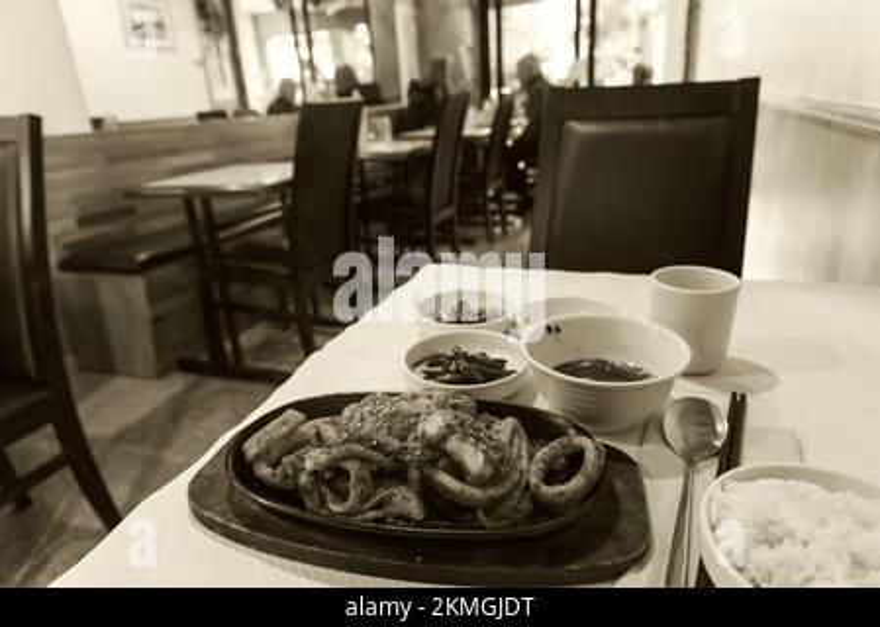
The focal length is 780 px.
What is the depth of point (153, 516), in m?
0.471
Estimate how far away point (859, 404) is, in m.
0.569
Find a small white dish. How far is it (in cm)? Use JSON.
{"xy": [610, 347], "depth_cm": 61.1}
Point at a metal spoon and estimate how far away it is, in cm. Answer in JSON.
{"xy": [692, 447], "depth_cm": 51.4}
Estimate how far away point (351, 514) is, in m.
0.434
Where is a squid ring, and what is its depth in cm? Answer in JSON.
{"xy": [485, 492], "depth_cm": 42.0}
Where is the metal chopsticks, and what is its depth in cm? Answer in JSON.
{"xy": [728, 459], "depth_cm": 49.7}
